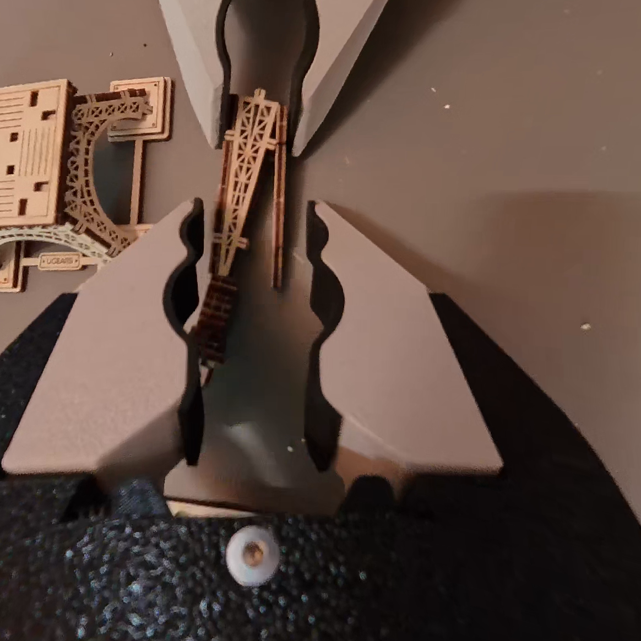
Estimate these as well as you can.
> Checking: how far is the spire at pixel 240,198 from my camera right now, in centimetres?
13.8 centimetres
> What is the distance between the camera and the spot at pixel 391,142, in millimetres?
150 millimetres
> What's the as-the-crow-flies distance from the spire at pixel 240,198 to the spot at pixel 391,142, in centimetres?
5.6 centimetres
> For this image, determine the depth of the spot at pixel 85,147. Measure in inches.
5.2 inches
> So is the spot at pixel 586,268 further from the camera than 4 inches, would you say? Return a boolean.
true
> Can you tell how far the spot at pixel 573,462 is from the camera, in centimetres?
7.4 centimetres
